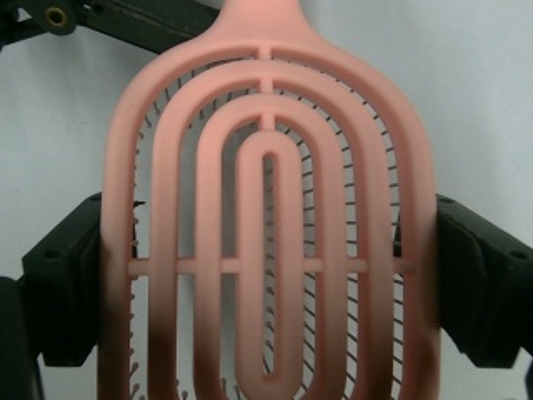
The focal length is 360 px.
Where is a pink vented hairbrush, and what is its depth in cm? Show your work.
Position in the image: (257, 245)
Edges: (104, 200), (435, 200)
Apparent span = 435 − 104 = 331 px
Real span ≈ 7.0 cm
Distance = focal length × real span ÷ apparent span = 360 × 7.0 ÷ 331 = 7.6 cm
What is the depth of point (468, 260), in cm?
6.9
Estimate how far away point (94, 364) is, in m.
0.137
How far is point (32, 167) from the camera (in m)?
0.134
